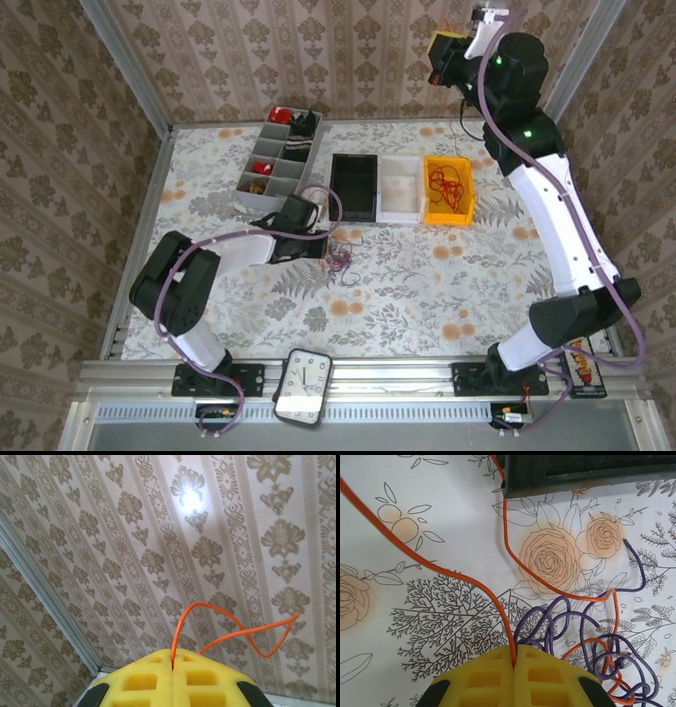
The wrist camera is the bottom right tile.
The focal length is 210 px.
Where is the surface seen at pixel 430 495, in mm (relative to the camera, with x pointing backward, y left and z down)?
(-100, 39, -42)

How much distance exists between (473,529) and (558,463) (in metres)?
0.05

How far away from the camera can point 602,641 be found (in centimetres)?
12.5

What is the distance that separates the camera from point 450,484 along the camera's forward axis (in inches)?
4.07

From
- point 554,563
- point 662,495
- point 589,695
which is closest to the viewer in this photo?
point 589,695

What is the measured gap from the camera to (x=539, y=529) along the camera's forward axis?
4.60 inches

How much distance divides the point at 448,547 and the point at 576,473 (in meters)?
0.07

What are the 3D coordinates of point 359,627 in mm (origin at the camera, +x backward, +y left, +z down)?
(-90, 67, 21)

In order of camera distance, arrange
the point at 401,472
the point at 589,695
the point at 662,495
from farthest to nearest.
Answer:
1. the point at 662,495
2. the point at 401,472
3. the point at 589,695

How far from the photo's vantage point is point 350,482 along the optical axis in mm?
91

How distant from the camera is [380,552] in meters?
0.09

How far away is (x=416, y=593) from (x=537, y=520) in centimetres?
7.5

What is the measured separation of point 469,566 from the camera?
105 millimetres

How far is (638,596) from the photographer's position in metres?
0.14

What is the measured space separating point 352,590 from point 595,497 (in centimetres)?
14.2

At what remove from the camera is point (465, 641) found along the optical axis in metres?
0.10

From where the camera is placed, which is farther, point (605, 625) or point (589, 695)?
point (605, 625)

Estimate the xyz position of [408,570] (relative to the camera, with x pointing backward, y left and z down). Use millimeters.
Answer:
(-97, 48, -5)

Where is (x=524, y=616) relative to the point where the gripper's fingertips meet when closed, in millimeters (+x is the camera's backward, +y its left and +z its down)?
(-15, -6, -16)

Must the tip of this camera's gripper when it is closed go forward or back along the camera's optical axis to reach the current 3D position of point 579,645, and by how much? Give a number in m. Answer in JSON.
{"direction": "forward", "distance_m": 0.028}

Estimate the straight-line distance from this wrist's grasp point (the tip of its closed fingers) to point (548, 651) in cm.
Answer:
2.6

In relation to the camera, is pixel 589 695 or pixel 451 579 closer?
pixel 589 695

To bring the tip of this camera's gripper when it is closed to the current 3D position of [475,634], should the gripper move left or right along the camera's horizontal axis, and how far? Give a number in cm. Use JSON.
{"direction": "left", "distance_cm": 1.9}

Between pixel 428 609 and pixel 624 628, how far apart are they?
120mm

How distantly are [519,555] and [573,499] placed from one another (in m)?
0.05

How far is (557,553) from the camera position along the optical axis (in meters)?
0.12

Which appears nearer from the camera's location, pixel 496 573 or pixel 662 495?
pixel 496 573
